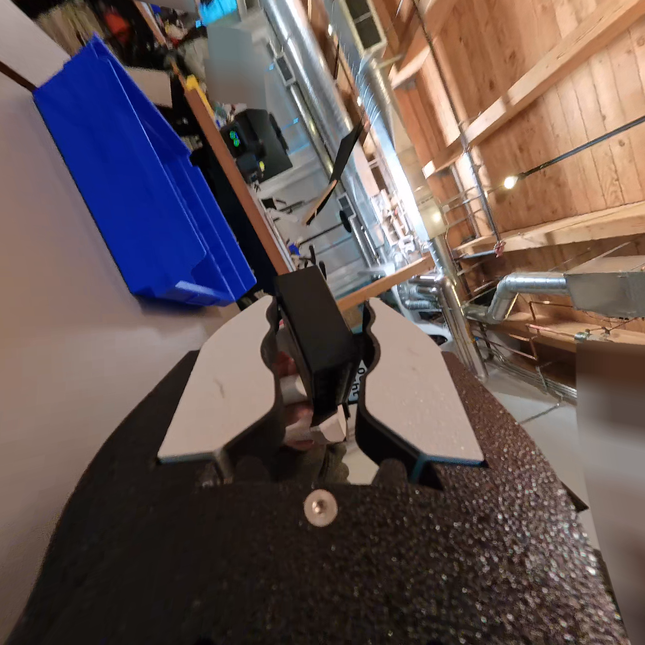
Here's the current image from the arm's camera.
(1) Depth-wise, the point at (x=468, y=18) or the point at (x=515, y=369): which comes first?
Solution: the point at (x=468, y=18)
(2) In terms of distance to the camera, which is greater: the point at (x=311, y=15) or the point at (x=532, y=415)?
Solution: the point at (x=311, y=15)
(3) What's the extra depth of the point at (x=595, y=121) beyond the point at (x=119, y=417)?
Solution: 1.89 m
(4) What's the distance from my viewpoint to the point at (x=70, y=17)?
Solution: 2.53 m
